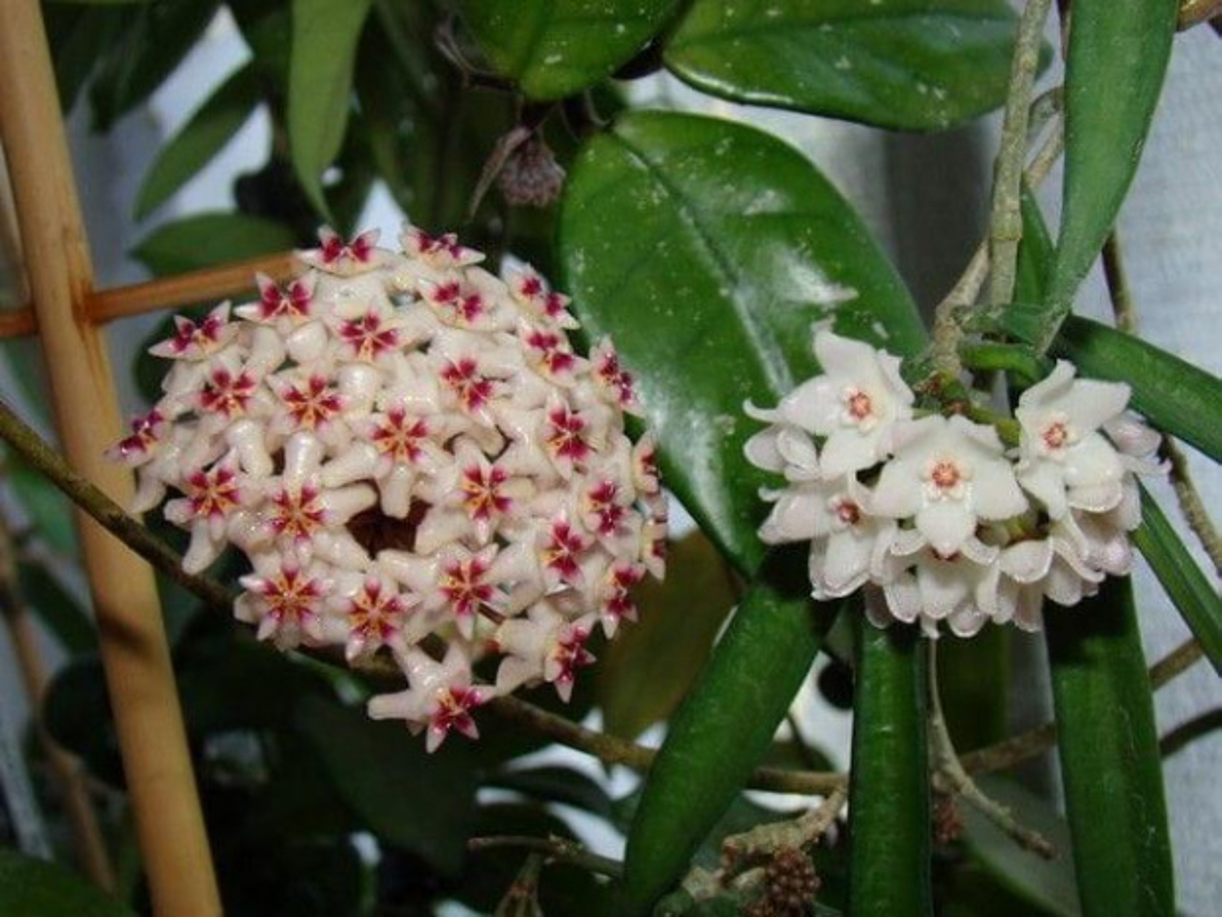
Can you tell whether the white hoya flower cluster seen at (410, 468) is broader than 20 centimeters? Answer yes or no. No.
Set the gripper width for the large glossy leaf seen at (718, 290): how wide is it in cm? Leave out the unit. 5.0
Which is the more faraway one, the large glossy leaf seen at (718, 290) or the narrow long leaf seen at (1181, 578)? large glossy leaf
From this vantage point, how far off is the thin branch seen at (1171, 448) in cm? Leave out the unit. 38.7
